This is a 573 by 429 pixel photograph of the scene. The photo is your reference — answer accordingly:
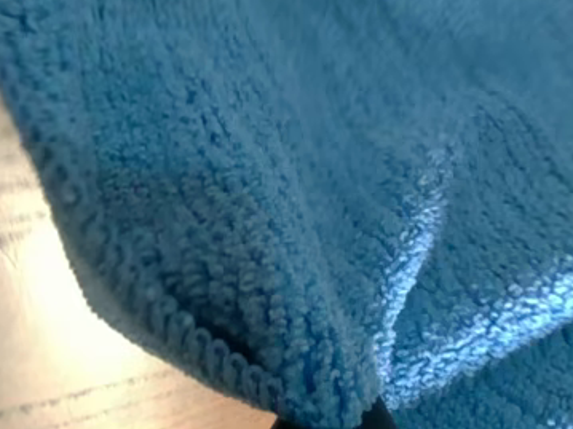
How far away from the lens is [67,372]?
0.624 feet

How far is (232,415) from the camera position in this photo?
236mm

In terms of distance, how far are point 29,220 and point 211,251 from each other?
87 millimetres

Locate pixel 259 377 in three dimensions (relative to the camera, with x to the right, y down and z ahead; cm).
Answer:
(-0.4, 2.6, 8.1)

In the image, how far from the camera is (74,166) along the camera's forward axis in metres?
0.102

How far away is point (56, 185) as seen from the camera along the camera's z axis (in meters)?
0.100

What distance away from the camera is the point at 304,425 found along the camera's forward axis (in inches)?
2.91

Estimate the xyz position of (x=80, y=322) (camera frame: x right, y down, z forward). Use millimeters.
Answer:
(-70, 37, 182)

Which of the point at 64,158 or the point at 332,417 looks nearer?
the point at 332,417

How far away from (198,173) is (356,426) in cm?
6.0

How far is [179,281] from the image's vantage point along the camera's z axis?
96 mm

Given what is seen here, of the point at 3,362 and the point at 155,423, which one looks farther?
the point at 155,423

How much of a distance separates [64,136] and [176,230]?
28mm

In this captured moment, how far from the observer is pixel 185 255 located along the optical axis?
98 mm

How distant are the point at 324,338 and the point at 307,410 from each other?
0.011 m

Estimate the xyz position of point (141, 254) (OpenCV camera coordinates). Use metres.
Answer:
(-0.027, 0.007, 0.098)

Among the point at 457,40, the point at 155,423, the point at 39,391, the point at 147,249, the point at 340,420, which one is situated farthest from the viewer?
the point at 155,423

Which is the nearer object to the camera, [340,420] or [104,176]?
[340,420]

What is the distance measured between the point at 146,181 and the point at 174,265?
0.019 meters

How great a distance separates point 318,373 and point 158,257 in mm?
38

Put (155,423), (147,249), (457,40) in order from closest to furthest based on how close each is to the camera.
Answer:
(147,249)
(457,40)
(155,423)

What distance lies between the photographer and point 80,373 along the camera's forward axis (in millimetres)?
193

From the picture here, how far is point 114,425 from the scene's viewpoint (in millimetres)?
211
